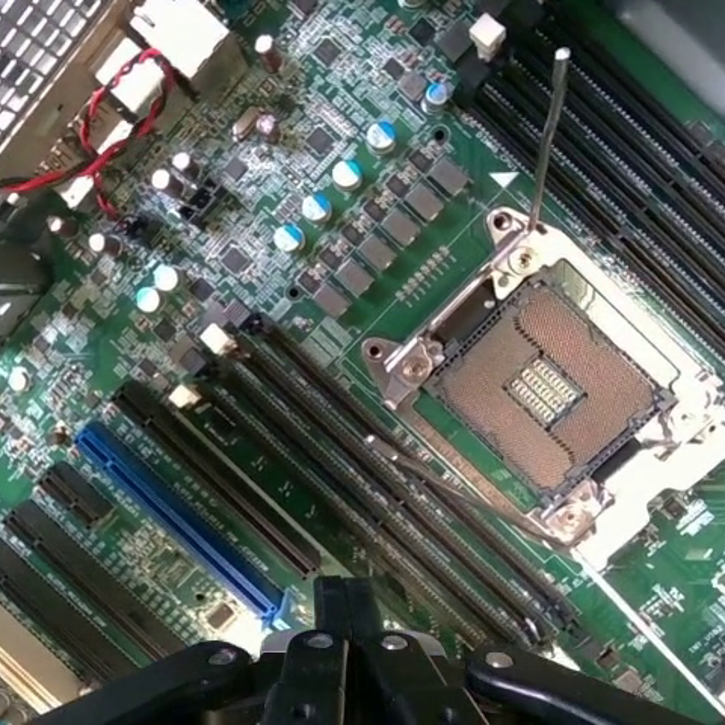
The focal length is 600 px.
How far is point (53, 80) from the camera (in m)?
0.16
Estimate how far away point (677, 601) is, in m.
0.20
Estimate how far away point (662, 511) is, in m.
0.19
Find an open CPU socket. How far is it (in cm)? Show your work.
Pixel: (546, 385)
Edge pixels: (496, 454), (646, 300)
Size in the image = √((646 − 496)² + (454 − 300)²) = 215 px
Actual size ≈ 6.7 cm
Distance from the camera = focal length × actual size / size in the image = 600 × 6.7 / 215 = 18.7 cm
